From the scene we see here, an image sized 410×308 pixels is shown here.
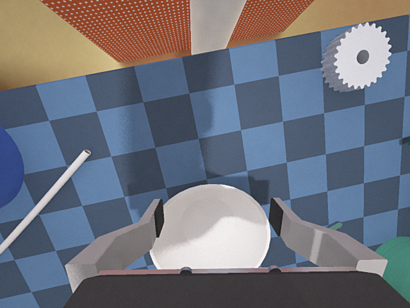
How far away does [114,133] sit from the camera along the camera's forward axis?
5.97 inches

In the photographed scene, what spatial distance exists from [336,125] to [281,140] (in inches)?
2.29

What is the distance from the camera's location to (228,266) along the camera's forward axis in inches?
6.57

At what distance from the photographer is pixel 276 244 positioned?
0.617 feet

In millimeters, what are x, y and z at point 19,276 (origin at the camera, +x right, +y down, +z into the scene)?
(-199, 131, 173)

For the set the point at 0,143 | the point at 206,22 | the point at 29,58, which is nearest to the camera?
the point at 0,143

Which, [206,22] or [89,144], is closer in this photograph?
[89,144]

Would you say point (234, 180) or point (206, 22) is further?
point (206, 22)

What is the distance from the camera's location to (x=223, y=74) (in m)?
0.15

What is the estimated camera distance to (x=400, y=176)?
0.18 meters

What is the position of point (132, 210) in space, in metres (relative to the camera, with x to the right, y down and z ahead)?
(-0.075, 0.059, 0.168)

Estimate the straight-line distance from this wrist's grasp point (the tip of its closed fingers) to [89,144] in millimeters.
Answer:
131

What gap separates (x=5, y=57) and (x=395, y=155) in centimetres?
155.4

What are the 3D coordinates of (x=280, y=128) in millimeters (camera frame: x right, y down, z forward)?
(76, -26, 162)

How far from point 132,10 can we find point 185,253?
2.422ft

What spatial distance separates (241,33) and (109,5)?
2.095ft

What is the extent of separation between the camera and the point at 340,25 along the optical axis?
96.2 centimetres

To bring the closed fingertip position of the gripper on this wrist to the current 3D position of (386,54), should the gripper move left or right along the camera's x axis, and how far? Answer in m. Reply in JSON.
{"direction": "right", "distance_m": 0.148}

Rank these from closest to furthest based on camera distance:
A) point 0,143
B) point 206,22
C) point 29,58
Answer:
point 0,143 → point 206,22 → point 29,58

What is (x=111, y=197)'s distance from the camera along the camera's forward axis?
6.43 inches

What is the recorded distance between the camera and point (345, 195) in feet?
0.60

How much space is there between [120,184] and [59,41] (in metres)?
1.19

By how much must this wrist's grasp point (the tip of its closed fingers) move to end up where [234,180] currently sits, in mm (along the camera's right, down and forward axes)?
(22, -15, 44)

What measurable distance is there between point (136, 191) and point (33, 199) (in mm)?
99

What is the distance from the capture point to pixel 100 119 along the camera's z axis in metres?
0.15
